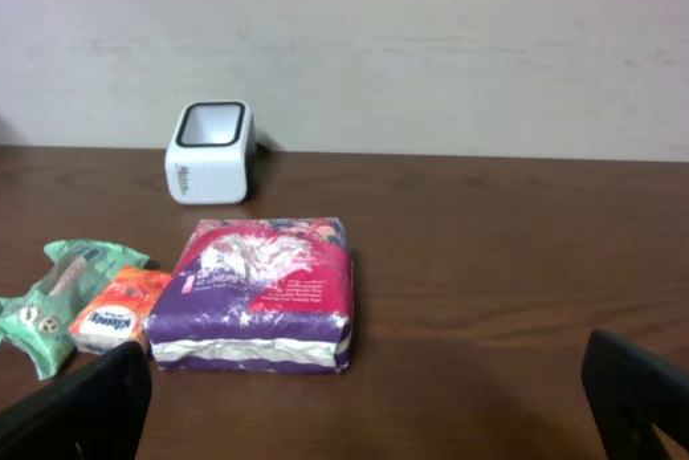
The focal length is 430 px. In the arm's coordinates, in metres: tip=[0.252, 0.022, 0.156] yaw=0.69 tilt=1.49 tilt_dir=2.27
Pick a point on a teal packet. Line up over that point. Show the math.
Teal packet: at (27, 320)
Where the gripper would land: below the picture
Offset right in the picture ≈ -0.227 m
Offset up in the picture ≈ 0.149 m
Picture right, in the arm's axes = (cos(yaw), sin(yaw)) = (cos(0.69), sin(0.69)) = (0.771, 0.637)
Picture up, in the arm's axes = (-sin(yaw), cos(yaw)) = (-0.637, 0.771)
Move = offset right × picture right + offset up × picture up = -0.227 × (0.771, 0.637) + 0.149 × (-0.637, 0.771) = (-0.270, -0.030) m
New position = tip + move = (0.252, 0.022) + (-0.270, -0.030) = (-0.018, -0.008) m
Distance to move = √((-0.270)² + (-0.030)²) = 0.272 m
Lined up already (within 0.02 m)? 0.272 ≥ 0.02, so no
